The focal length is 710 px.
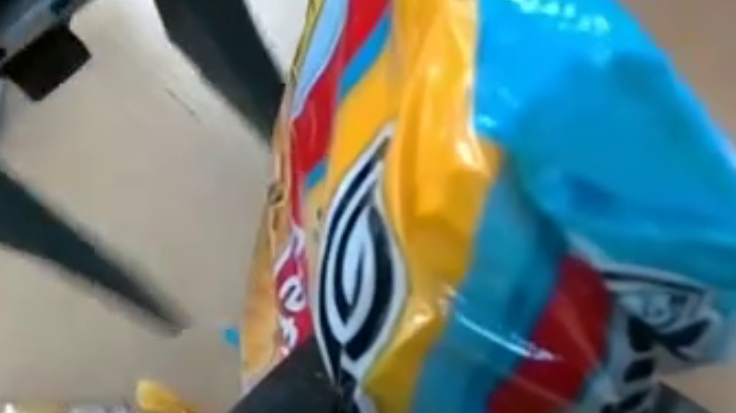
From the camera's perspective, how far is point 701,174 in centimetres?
6.1

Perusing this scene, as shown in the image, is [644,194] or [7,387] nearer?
[644,194]

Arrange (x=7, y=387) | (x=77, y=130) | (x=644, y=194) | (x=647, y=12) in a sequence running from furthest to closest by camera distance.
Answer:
(x=77, y=130) → (x=7, y=387) → (x=647, y=12) → (x=644, y=194)

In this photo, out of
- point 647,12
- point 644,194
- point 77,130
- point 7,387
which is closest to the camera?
point 644,194

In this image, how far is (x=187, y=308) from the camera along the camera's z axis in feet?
0.683

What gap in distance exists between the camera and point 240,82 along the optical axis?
6.62 inches

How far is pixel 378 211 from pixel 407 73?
0.048ft

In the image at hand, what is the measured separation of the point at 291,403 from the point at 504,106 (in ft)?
0.123

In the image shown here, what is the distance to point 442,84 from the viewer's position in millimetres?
67

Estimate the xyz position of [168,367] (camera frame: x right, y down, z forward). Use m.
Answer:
(-0.056, 0.046, 0.201)

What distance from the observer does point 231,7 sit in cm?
16.8

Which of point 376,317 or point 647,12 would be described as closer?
point 376,317

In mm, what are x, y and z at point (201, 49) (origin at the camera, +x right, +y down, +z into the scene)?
(-40, -37, 174)

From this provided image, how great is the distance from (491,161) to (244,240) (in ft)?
0.516

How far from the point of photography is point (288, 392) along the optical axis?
7.8cm

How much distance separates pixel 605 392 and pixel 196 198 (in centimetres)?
18.4

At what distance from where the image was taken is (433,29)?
7.1cm

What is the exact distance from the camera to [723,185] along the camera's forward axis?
61mm

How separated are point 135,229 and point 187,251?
30mm

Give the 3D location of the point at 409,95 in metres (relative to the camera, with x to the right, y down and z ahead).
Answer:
(0.004, -0.011, 0.072)

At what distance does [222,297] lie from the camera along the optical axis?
20.4cm

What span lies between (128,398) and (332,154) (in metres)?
0.141

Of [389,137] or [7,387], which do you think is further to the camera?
[7,387]
